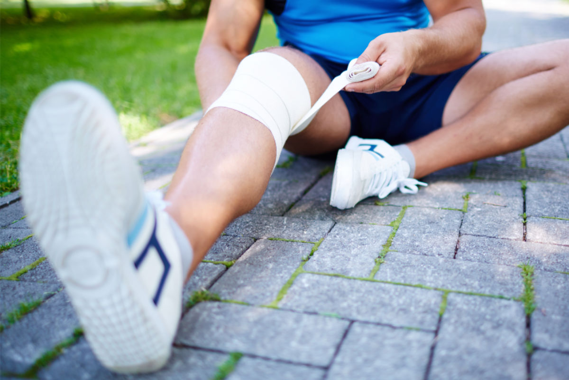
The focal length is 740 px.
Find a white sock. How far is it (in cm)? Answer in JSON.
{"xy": [182, 245], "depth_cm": 90.3}
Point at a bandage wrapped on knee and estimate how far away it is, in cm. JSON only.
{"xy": [268, 95], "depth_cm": 109.5}
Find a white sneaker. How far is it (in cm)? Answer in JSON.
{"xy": [101, 227], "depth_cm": 80.2}
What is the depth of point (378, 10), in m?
1.343
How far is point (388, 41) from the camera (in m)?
1.118
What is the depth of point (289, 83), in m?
1.148
